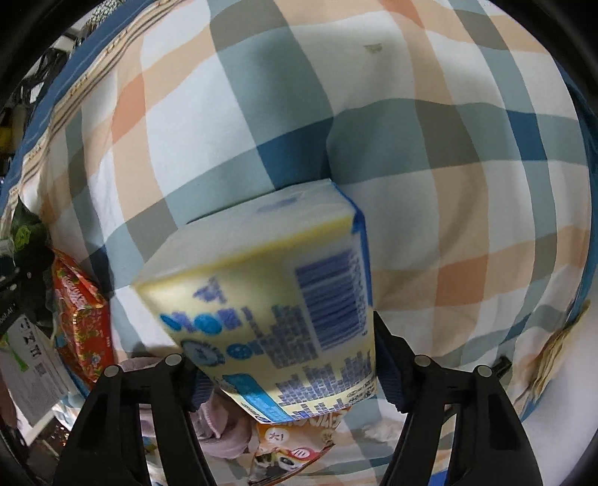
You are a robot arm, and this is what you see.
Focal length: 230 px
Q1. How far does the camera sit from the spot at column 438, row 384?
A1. 5.6 centimetres

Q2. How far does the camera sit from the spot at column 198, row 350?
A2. 6.1 centimetres

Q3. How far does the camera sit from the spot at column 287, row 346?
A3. 6.1 centimetres

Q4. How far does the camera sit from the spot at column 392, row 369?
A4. 7.2 centimetres

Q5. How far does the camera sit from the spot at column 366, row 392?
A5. 8.7 centimetres

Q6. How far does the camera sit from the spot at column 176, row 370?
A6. 6.6 centimetres

